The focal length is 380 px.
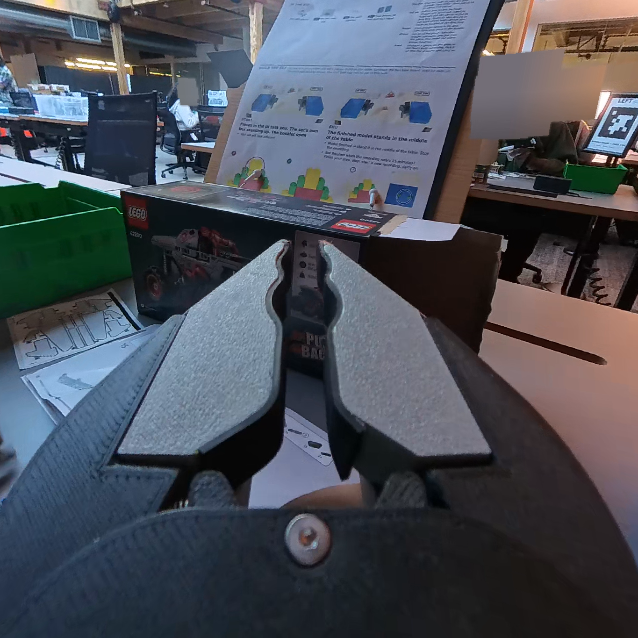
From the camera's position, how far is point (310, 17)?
1.572 feet

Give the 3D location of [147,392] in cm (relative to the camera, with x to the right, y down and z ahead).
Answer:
(-3.4, 1.4, 7.6)

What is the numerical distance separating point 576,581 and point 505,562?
0.011m

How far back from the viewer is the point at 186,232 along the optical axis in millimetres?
342

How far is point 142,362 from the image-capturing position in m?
0.082

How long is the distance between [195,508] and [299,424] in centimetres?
24.7

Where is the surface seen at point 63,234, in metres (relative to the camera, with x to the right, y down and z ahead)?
(-0.287, -0.098, 0.405)

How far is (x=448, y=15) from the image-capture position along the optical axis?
412 millimetres

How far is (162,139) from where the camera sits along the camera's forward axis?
4324mm

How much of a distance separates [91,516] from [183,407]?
0.021 m

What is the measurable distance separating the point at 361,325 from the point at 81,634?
0.070 metres

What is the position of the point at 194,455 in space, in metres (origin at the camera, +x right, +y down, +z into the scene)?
(-0.021, 0.022, 0.066)

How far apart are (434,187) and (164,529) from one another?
405mm

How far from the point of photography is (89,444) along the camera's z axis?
2.62 inches

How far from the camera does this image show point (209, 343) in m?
0.087

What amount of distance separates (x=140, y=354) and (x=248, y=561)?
0.165 ft

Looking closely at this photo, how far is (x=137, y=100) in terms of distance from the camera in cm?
151.1

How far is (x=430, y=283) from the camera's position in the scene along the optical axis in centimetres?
31.2
